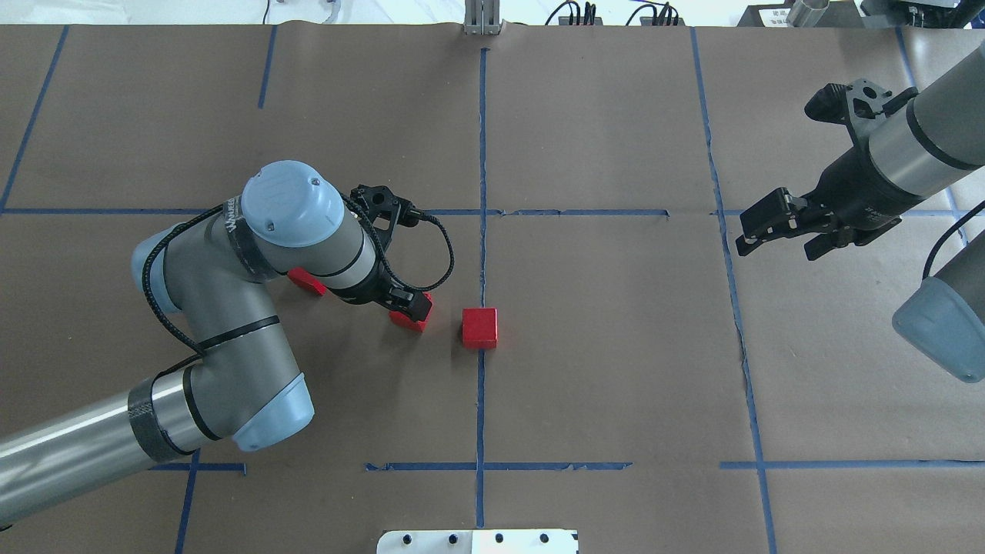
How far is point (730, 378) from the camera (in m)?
0.80
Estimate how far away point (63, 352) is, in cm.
80.3
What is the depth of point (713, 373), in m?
0.80
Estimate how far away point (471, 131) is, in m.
0.95
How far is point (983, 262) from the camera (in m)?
0.40
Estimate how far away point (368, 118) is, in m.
0.96
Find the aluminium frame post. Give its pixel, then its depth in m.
(481, 17), 0.990 m
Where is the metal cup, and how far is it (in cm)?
(803, 13), 107.8 cm
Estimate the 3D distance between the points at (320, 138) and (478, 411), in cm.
54.4
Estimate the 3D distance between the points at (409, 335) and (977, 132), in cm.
67.7
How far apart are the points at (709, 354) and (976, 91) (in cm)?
50.1
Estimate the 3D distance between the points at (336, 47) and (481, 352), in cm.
65.1
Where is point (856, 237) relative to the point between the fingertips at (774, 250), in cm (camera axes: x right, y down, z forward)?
7.0, -1.2, -3.7
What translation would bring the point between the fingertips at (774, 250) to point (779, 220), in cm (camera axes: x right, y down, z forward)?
-4.1, -2.6, -8.9
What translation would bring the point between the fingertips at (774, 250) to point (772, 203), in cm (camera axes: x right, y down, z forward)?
-4.9, -4.2, -9.2
